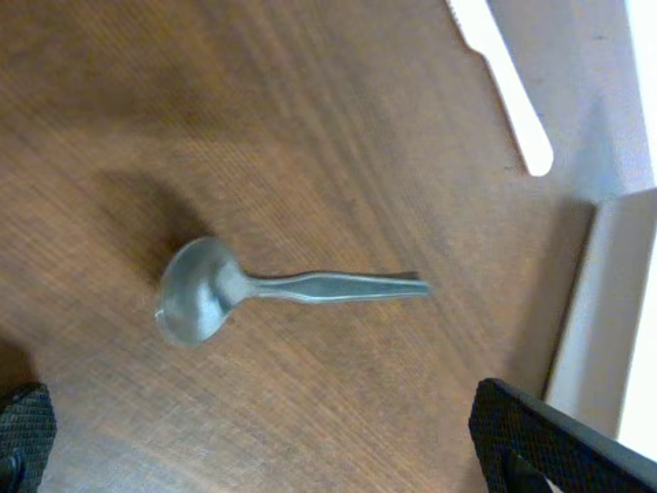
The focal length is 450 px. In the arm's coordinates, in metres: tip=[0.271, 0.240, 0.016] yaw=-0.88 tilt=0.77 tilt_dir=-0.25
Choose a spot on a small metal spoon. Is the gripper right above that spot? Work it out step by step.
Small metal spoon: pixel (205, 282)
Where the gripper would land: (184, 366)
Offset right in the picture ≈ 0.002 m
Offset up in the picture ≈ 0.024 m
Picture right, in the arm's axes = (cos(yaw), sin(yaw)) = (cos(-0.88), sin(-0.88)) = (0.637, -0.771)
Picture up, in the arm's axes = (-sin(yaw), cos(yaw)) = (0.771, 0.637)
Move = offset right · picture right + offset up · picture up = 0.002 · (0.637, -0.771) + 0.024 · (0.771, 0.637) = (0.020, 0.014) m
Goal = tip + move = (0.271, 0.240) + (0.020, 0.014) = (0.291, 0.254) m
Length of the move = √(0.020² + 0.014²) = 0.024 m
Lined up (within 0.02 m)? 0.024 ≥ 0.02, so no
